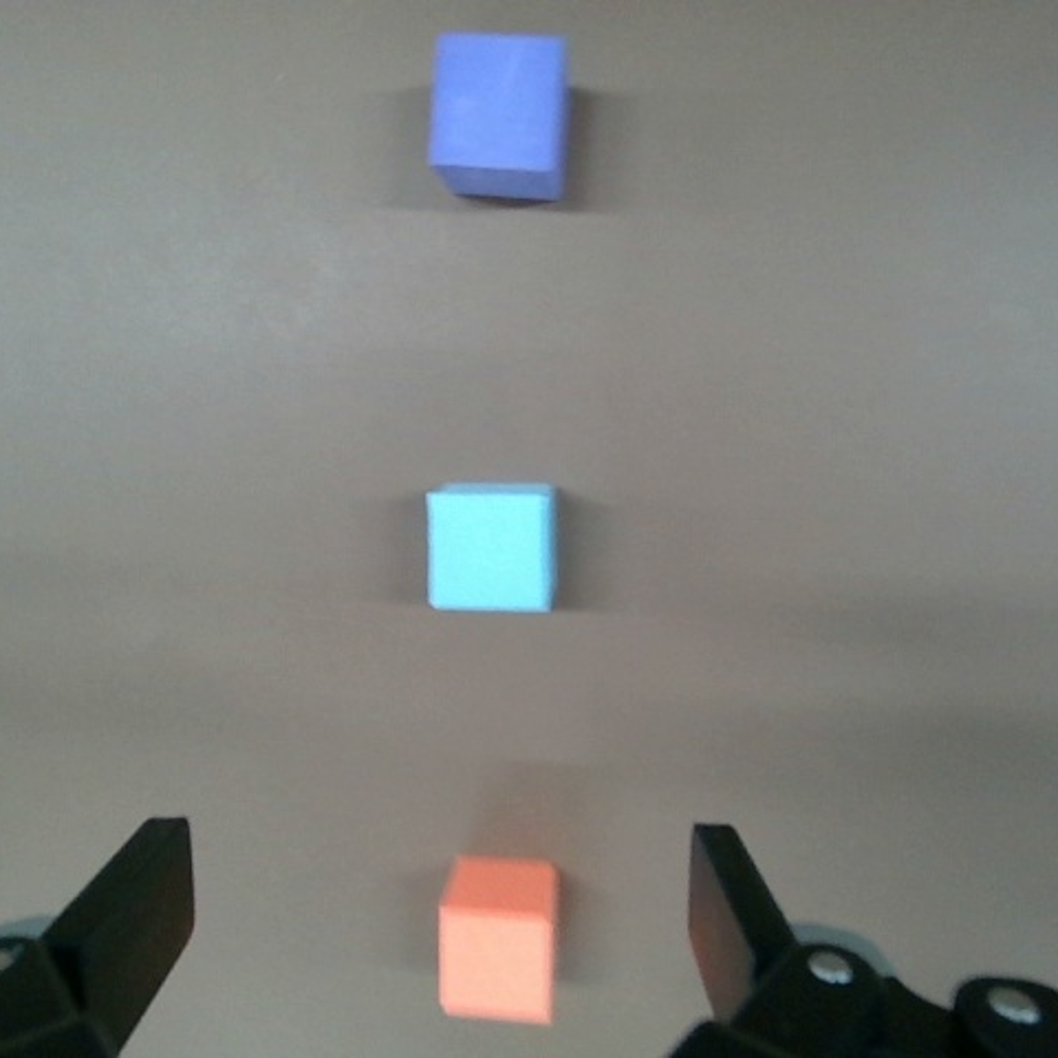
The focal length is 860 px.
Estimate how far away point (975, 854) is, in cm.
49.3
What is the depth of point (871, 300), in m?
0.454
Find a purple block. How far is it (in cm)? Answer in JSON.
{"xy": [501, 115], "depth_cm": 40.5}
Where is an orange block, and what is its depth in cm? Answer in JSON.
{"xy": [501, 937], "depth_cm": 47.4}
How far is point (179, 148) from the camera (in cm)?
48.3
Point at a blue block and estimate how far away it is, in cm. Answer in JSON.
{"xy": [490, 549], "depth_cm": 43.5}
